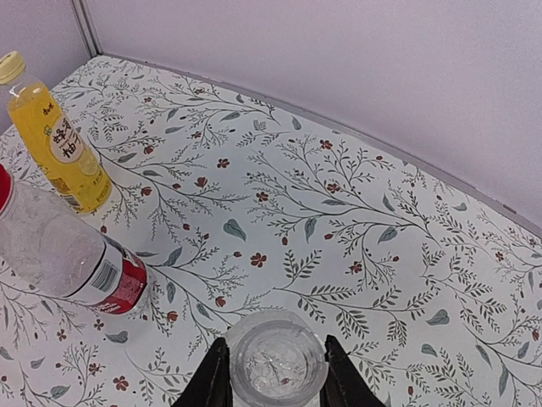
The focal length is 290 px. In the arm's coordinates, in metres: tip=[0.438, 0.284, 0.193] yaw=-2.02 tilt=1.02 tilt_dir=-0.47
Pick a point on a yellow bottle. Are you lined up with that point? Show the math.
Yellow bottle: pixel (64, 158)
Going straight down, the gripper lands at: (275, 349)
Gap right in the picture ≈ -0.221 m
Gap up in the picture ≈ 0.173 m
Picture right, in the arm's axes = (cos(yaw), sin(yaw)) = (cos(-2.02), sin(-2.02)) = (-0.434, -0.901)
Picture up, in the arm's axes = (-sin(yaw), cos(yaw)) = (0.901, -0.434)
Move = gap right × picture right + gap up × picture up = -0.221 × (-0.434, -0.901) + 0.173 × (0.901, -0.434) = (0.252, 0.124) m
Goal = tip + move = (0.438, 0.284) + (0.252, 0.124) = (0.690, 0.408) m
Distance to move = √(0.252² + 0.124²) = 0.281 m
Lined up (within 0.02 m)? 0.281 ≥ 0.02, so no
